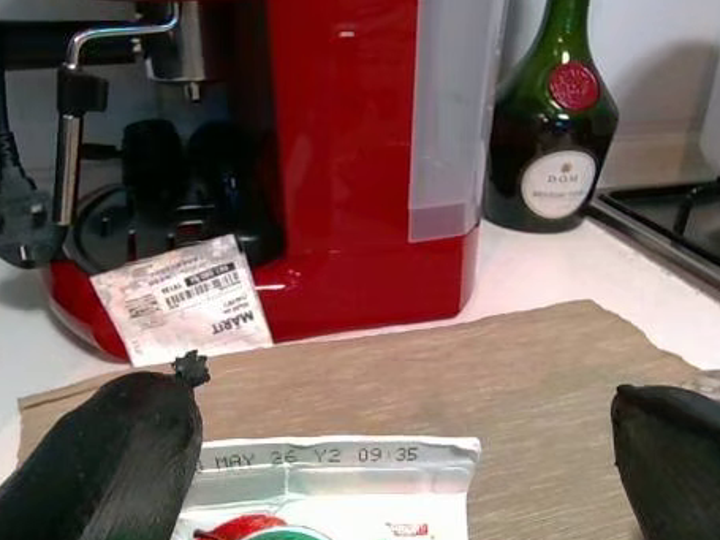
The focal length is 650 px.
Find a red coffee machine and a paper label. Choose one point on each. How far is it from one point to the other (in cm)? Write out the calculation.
Red coffee machine: pixel (355, 62), depth ≈ 30.2 cm
Paper label: pixel (174, 303), depth ≈ 33.0 cm
Gap in the image plane ≈ 14.4 cm
Depth gap = 33.0 - 30.2 = 2.8 cm
Distance = √(gap in the image plane² + depth gap²) = √(14.4² + 2.8²) = 14.7 cm
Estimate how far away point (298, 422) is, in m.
0.30
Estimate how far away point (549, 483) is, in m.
0.26
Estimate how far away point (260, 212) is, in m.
0.36
